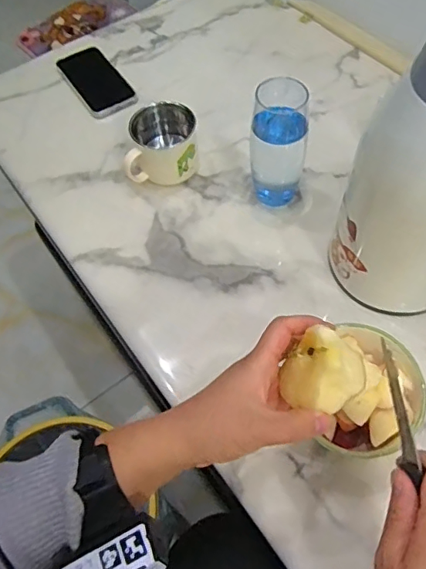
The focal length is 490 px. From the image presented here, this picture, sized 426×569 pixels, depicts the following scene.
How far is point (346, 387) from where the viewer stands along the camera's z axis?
35.8 cm

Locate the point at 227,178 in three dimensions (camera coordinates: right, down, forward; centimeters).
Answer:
(1.9, -14.1, 65.0)

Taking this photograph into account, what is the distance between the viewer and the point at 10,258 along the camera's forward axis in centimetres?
115.8

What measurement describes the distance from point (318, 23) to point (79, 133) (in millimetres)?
446

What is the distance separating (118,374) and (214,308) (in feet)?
1.653

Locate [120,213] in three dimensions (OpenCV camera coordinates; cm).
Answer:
(-11.8, -9.2, 63.3)

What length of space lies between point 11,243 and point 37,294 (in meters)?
0.162

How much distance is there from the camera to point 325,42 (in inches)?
30.52

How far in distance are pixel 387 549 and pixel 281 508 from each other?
14.2 cm

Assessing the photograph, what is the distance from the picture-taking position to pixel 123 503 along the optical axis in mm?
347

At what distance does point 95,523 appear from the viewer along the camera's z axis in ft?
1.132

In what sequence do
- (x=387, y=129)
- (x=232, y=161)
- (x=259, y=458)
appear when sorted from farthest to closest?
(x=232, y=161)
(x=259, y=458)
(x=387, y=129)

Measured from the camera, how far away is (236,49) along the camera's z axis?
78.1 cm

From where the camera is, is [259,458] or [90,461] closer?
[90,461]

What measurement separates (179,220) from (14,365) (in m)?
0.621

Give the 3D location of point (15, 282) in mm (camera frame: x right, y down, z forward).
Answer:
(-442, -7, 1131)

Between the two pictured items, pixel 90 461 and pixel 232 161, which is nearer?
pixel 90 461

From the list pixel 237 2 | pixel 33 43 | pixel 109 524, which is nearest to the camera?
pixel 109 524

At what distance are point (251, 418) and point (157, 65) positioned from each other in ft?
2.077

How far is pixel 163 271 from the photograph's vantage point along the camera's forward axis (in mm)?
584

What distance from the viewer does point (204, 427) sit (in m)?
0.341

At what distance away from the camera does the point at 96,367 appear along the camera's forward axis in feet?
3.311

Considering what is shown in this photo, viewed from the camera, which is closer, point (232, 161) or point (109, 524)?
point (109, 524)
